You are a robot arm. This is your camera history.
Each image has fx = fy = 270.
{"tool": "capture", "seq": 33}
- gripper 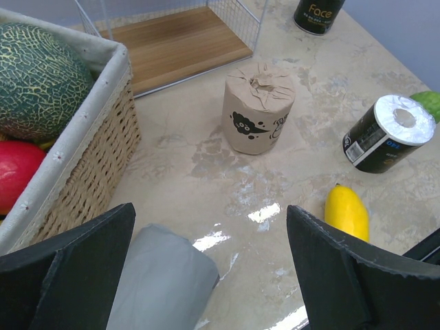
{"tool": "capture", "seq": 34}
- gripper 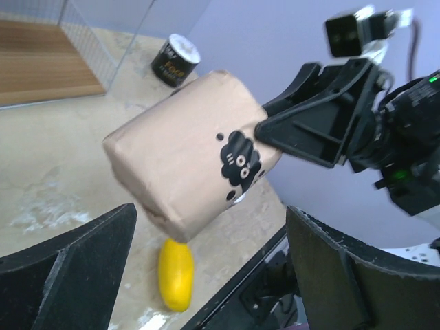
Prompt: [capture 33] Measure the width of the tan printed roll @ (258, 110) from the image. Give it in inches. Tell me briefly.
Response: 4.1in

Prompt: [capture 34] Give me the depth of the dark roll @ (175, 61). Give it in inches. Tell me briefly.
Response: 27.5in or so.

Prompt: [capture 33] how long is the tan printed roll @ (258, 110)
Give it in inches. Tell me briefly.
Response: Approximately 6.0in.

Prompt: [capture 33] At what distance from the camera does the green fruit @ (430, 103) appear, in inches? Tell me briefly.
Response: Its depth is about 20.3in.

